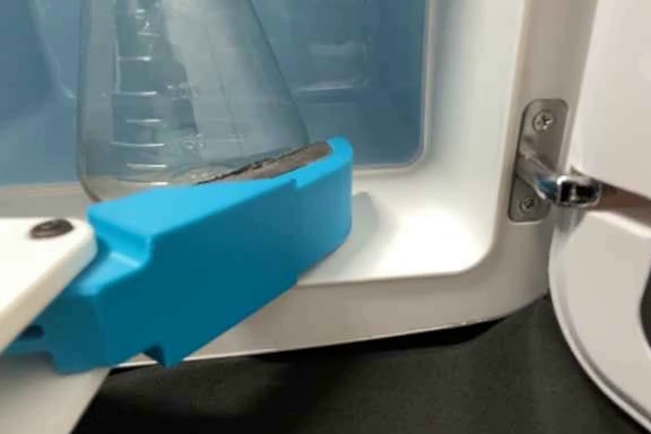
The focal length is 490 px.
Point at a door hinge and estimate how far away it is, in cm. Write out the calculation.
Location: (539, 187)
Edge pixels: (556, 100), (556, 205)
Size in pixels = 205 - 100 = 105 px
Real size ≈ 2.7 cm
Distance from the camera = focal length · real size / size in pixels = 490 · 2.7 / 105 = 12.6 cm
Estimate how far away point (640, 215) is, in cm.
11.2
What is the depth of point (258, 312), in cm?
15.1
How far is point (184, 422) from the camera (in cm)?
13.7
